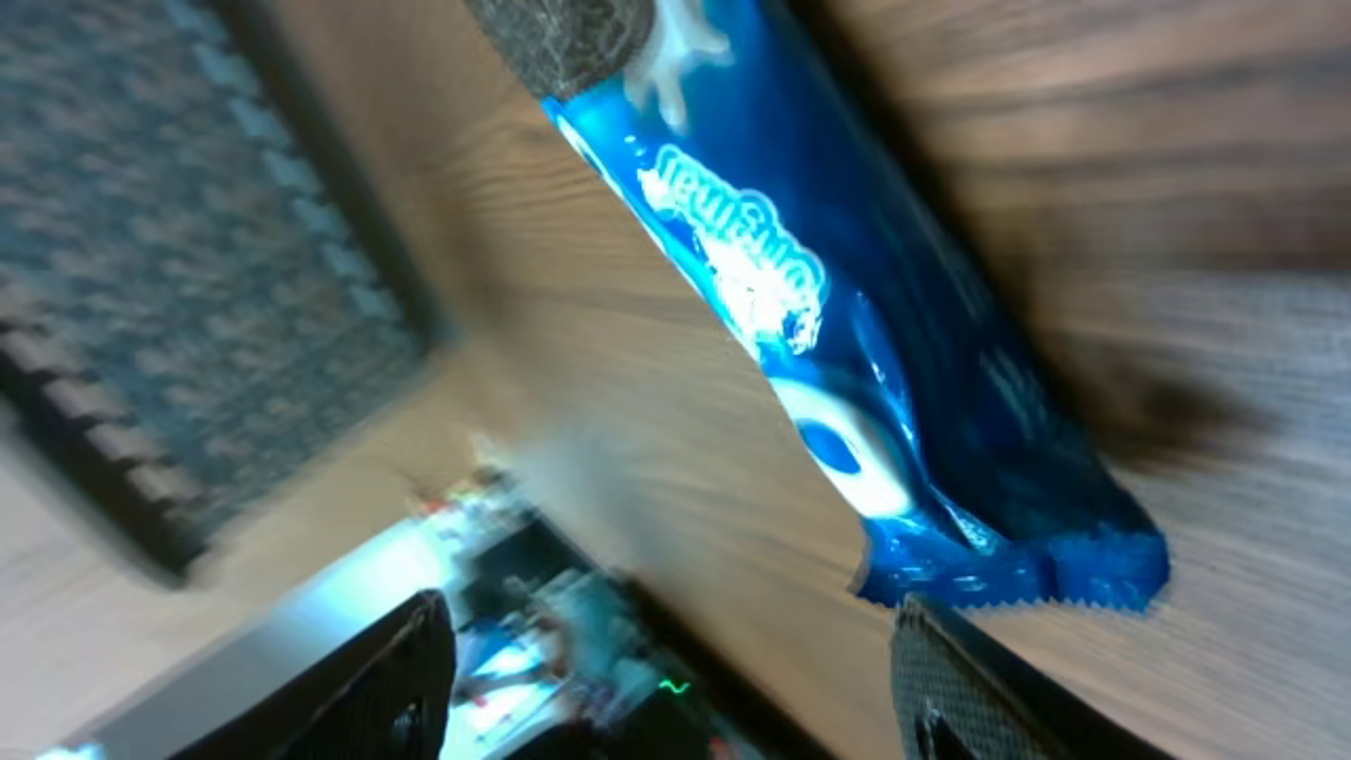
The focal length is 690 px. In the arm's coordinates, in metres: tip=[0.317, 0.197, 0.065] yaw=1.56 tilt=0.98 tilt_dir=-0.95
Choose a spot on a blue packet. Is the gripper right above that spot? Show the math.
Blue packet: at (682, 85)
Spot straight below the gripper: (862, 464)
Offset right in the picture ≈ -0.055 m
Offset up in the picture ≈ 0.036 m
Picture right, in the arm's axes = (cos(yaw), sin(yaw)) = (cos(1.56), sin(1.56)) = (0.011, 1.000)
Picture up, in the arm's axes = (-sin(yaw), cos(yaw)) = (-1.000, 0.011)
Move = offset right * picture right + offset up * picture up = -0.055 * (0.011, 1.000) + 0.036 * (-1.000, 0.011) = (-0.037, -0.055) m
Target = tip + move = (0.317, 0.197) + (-0.037, -0.055) = (0.280, 0.142) m
Distance to move = sqrt((-0.037)^2 + (-0.055)^2) = 0.066 m
Lined up (within 0.02 m)? 0.066 >= 0.02, so no
